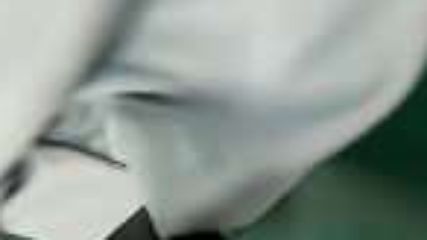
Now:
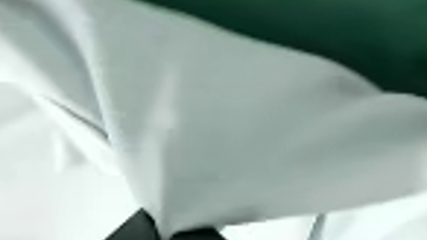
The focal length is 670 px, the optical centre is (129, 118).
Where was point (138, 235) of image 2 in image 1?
on the gripper
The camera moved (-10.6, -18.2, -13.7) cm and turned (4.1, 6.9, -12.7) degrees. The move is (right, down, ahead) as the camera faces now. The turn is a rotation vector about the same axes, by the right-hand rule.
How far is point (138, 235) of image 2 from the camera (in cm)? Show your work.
Match in image 1: it moves with the camera, so can't triangulate
Depth by eye ~ 14.1 cm
